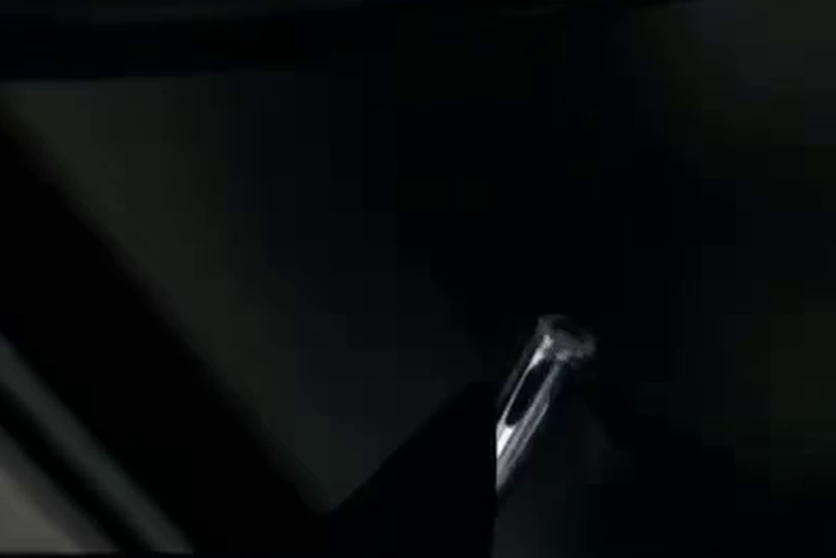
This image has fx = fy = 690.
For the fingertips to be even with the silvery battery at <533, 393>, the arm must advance 0.007 metres.
